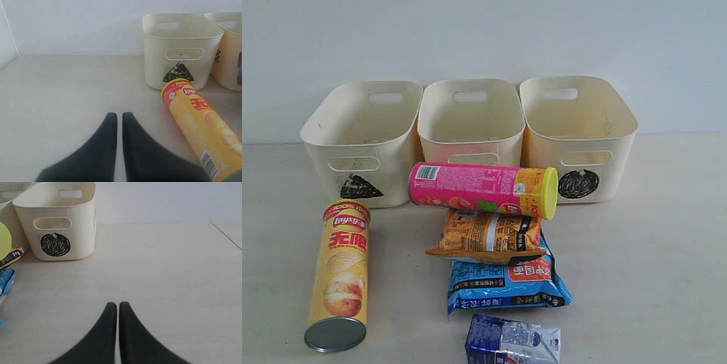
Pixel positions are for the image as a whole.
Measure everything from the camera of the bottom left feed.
- Give me the depth of the circle bin at [75, 238]. Use a full sentence.
- From where the picture was taken, the circle bin at [75, 238] is about 17.1 in away.
- What's the distance to the spot at [163, 354] from the camera position? Use a full sentence.
- The camera depth at the spot at [163, 354] is 2.5 in.
- Compare the depth of the spot at [171, 319] and the spot at [40, 252]; which is closer to the camera? Use a full sentence.
- Weighing the spot at [171, 319] against the spot at [40, 252] for camera distance, the nearer is the spot at [171, 319].
- i need the depth for the spot at [141, 329]
Use a full sentence.
- From the lens, the spot at [141, 329] is about 3.3 in away.
- dist the circle bin at [75, 238] to the spot at [163, 354]? Use a full sentence.
- Between the circle bin at [75, 238] and the spot at [163, 354], the distance is 15.8 in.
